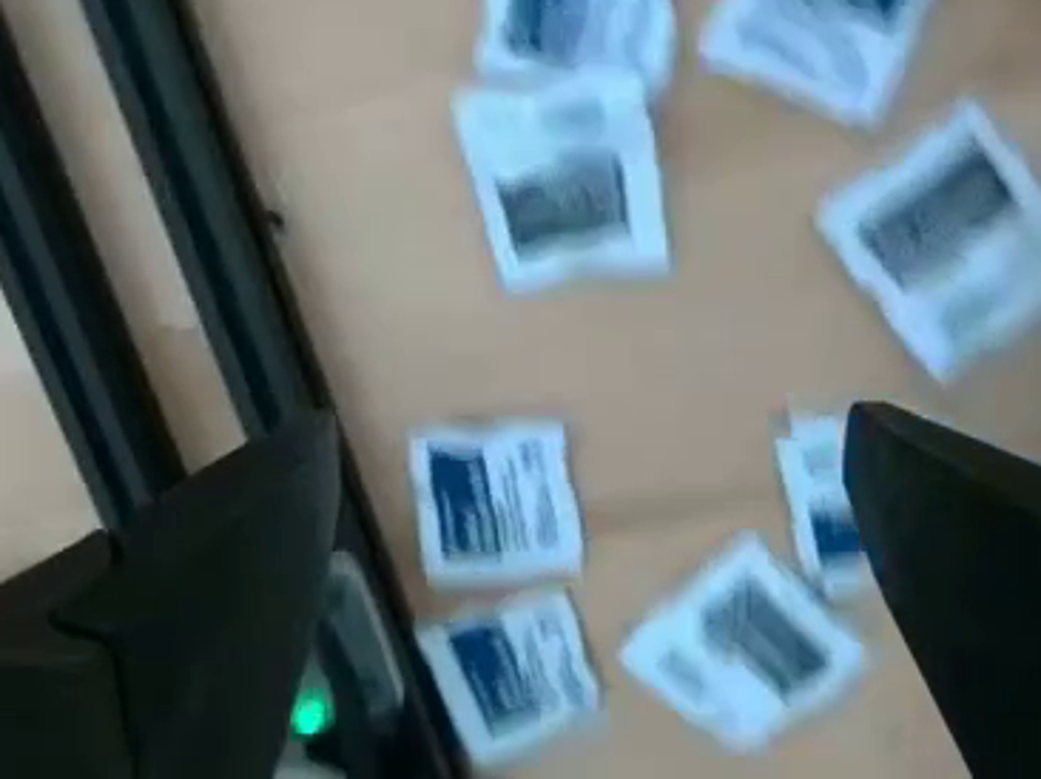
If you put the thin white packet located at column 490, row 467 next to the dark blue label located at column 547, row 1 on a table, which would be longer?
The thin white packet.
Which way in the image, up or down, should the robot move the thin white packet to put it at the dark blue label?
Up.
